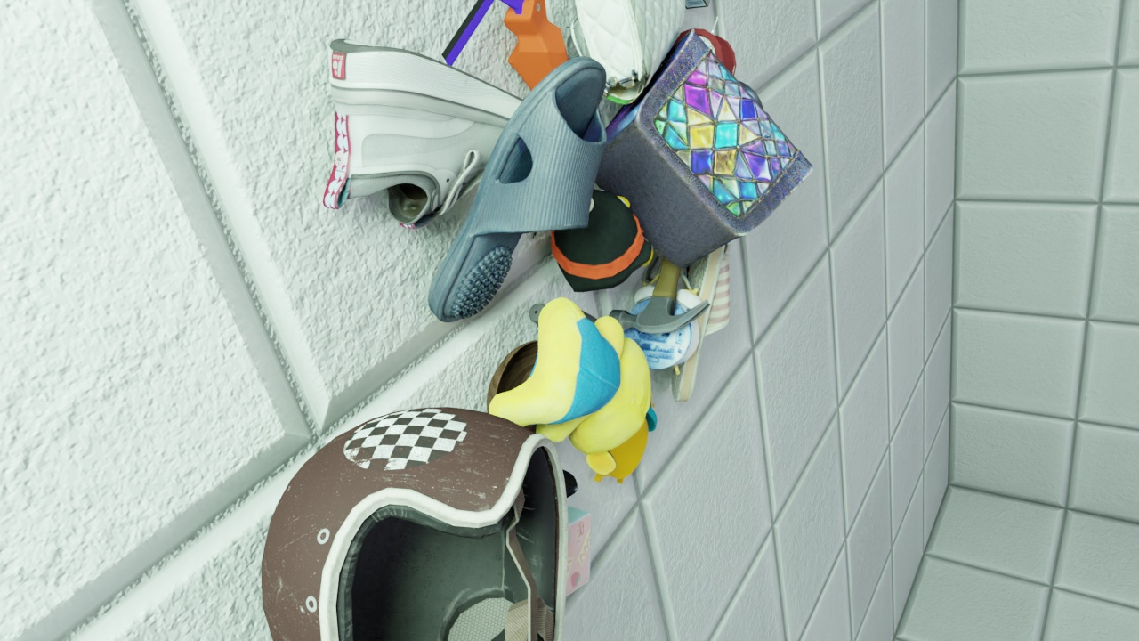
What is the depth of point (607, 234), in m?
0.80
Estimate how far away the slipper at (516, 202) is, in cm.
68.4
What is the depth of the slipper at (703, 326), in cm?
107.5
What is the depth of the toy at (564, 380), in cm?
83.3
